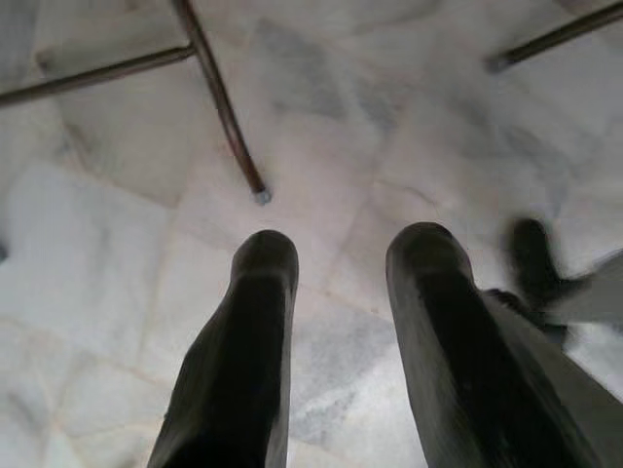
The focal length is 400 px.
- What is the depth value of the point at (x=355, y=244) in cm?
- The camera is 60.9 cm from the point at (x=355, y=244).
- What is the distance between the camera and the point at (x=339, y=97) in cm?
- 59.7 cm.
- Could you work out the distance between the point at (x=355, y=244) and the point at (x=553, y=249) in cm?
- About 28.9 cm, straight-line.
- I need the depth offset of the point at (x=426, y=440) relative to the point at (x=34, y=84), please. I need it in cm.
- Approximately -55.7 cm.
